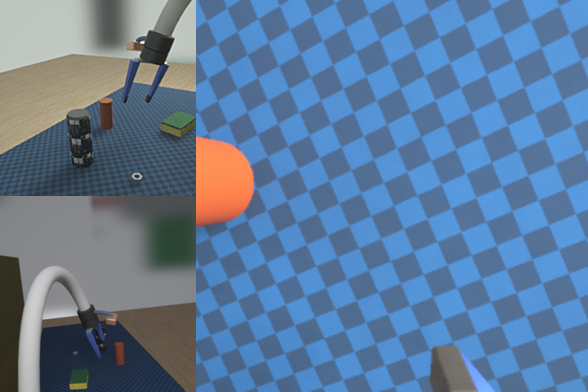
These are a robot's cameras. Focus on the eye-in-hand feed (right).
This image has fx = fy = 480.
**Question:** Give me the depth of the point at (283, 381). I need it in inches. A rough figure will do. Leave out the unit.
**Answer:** 9

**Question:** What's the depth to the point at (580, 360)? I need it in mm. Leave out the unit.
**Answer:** 215

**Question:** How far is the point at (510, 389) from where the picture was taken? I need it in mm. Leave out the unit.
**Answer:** 219

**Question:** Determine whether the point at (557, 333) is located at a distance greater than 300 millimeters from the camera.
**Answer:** Nope

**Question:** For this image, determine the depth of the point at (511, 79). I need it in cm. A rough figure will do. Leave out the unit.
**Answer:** 22

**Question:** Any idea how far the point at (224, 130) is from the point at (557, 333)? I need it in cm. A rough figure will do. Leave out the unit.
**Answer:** 18

